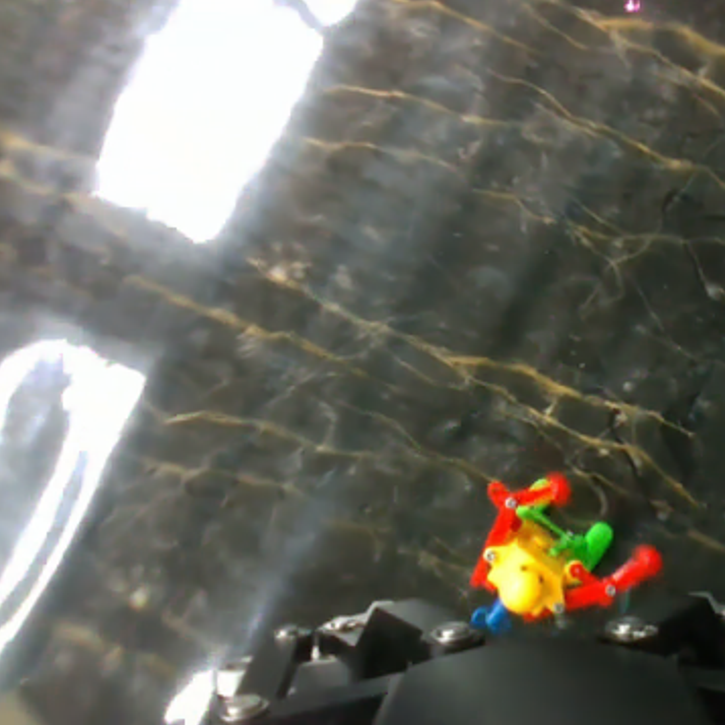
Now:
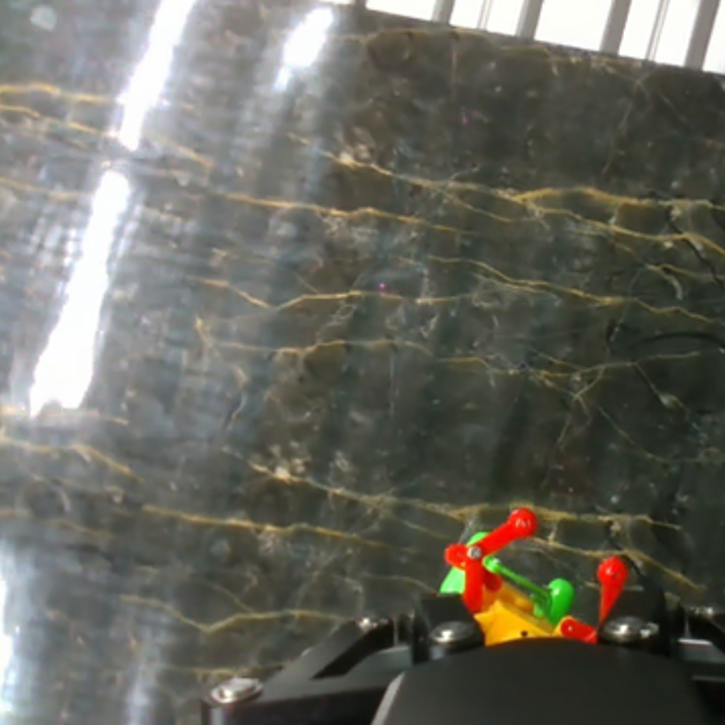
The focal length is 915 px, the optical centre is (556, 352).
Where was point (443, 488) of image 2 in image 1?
[444, 330]
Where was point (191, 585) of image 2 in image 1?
[160, 371]
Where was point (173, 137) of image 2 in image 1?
out of view
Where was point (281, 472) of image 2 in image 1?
[278, 272]
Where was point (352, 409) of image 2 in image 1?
[367, 222]
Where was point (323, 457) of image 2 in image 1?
[325, 268]
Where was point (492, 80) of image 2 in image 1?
out of view
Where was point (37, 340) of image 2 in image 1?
[60, 73]
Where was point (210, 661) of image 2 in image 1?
[162, 454]
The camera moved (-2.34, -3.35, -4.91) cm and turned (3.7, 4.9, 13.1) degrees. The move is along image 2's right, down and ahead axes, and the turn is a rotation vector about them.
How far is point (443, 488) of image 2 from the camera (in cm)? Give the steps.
Same point in image 1: (444, 330)
Lens distortion: small
Corrected for the turn = (444, 330) rotated by (-3.7, -4.9, -13.1) degrees = (369, 424)
Disparity in x = 369 - 443 = -74 px
Pixels from centre = 369 - 556 = -187 px
Depth = (focal length * move right - pixels from centre * move ahead) / disparity = (915 * (-2.34) - (-187) * (-4.91)) / (-74) = (-2141.1 - 918.17) / (-74) = -3059.27 / (-74) = 41.3 cm
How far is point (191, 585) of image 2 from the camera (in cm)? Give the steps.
Same point in image 1: (160, 371)
Lens distortion: small
Corrected for the turn = (160, 371) rotated by (-3.7, -4.9, -13.1) degrees = (83, 535)
Disparity in x = 83 - 191 = -108 px
Pixels from centre = 83 - 556 = -473 px
Depth = (focal length * move right - pixels from centre * move ahead) / disparity = (915 * (-2.34) - (-473) * (-4.91)) / (-108) = (-2141.1 - 2322.43) / (-108) = -4463.53 / (-108) = 41.3 cm
